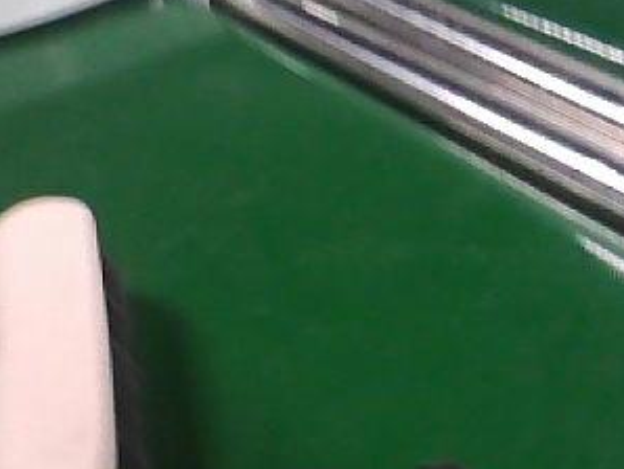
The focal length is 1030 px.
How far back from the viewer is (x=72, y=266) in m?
0.352

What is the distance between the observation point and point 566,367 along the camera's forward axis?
0.367 metres

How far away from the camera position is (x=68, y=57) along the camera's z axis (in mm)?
557

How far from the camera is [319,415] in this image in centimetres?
36.5

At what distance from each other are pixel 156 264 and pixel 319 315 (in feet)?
0.254

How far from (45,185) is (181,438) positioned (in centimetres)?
16.7

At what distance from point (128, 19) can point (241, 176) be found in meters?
0.158

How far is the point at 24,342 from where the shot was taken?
328 mm

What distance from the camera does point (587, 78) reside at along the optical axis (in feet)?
1.623

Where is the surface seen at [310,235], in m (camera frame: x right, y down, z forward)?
(0.000, 0.000, 0.434)

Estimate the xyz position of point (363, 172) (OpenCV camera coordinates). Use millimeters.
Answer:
(23, -28, 462)

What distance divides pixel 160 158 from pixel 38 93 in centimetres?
9.1

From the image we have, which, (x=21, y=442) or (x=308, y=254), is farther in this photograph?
(x=308, y=254)

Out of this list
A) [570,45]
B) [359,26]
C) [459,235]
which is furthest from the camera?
[359,26]

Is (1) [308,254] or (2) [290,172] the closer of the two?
(1) [308,254]

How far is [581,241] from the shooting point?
41.4cm

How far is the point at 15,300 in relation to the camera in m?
0.344

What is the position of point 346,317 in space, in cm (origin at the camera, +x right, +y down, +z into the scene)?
(1.3, 3.2, 39.8)

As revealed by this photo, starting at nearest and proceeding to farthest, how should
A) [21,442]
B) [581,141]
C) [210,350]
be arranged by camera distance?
[21,442] → [210,350] → [581,141]

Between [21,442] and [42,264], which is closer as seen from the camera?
[21,442]

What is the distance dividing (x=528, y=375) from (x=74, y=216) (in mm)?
171

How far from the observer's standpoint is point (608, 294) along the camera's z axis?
15.40 inches

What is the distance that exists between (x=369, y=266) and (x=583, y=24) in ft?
0.664
